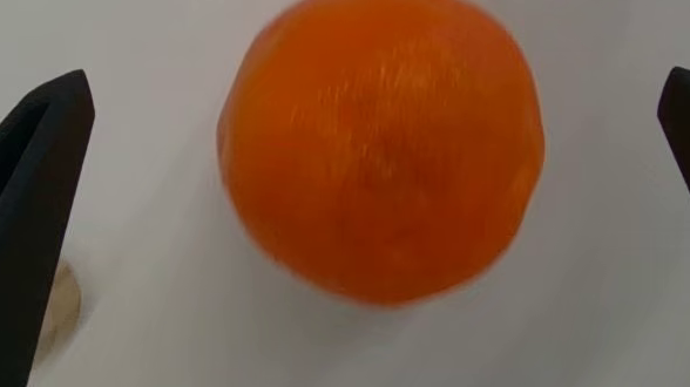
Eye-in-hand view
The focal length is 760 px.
<question>Tell me which of the spot at (325, 131) and the spot at (606, 337) is more distant from the lens.</question>
<answer>The spot at (606, 337) is further.</answer>
<question>Need to know if the spot at (494, 354) is further from the camera than the orange at (380, 138). Write 1 for yes and 0 for no.</question>
<answer>1</answer>
<question>For this photo, is the spot at (40, 151) or the spot at (554, 89) closer to the camera?</question>
<answer>The spot at (40, 151) is closer to the camera.</answer>
<question>Depth to the spot at (393, 386), please. No need to be exact.</question>
<answer>Estimated at 23 cm.</answer>
<question>Please tell me the depth of the spot at (539, 68) as seen from the camera. No need to be exact.</question>
<answer>Roughly 21 cm.</answer>
